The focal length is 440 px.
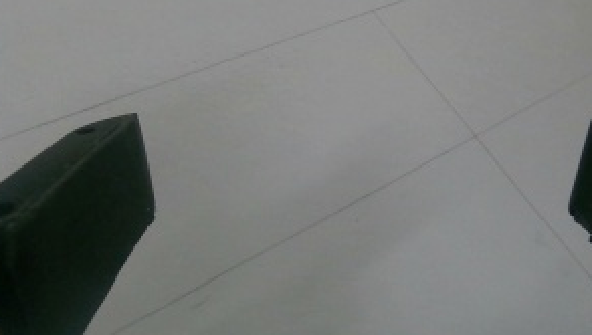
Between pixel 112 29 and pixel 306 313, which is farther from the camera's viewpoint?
pixel 112 29

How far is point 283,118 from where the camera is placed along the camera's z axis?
0.204 meters

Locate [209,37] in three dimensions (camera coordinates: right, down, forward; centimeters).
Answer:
(-4.3, -6.5, 22.1)

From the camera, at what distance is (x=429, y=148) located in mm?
204

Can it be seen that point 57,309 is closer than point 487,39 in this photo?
Yes

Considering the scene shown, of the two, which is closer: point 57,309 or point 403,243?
point 57,309

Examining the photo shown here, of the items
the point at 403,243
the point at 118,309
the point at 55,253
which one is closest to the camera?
the point at 55,253

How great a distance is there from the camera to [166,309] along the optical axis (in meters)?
0.159

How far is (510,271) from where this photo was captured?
0.179m

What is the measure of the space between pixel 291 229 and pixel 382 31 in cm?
12.6

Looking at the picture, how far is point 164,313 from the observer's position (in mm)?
158

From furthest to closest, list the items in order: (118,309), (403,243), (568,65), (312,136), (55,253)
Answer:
(568,65), (312,136), (403,243), (118,309), (55,253)

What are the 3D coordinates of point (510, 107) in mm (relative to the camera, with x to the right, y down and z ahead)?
(113, -31, 222)

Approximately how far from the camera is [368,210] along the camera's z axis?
18.5cm

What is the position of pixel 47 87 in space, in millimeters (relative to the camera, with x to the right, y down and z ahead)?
(-107, -34, 197)

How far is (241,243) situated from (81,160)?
107mm

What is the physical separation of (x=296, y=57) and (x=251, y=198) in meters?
0.081

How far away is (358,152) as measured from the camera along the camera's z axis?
0.199 meters

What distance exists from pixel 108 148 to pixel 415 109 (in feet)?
0.548

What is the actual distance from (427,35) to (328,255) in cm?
14.1

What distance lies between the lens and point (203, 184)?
0.602 ft

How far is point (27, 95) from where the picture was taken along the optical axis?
0.194 metres

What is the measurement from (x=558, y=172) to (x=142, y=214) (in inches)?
7.79
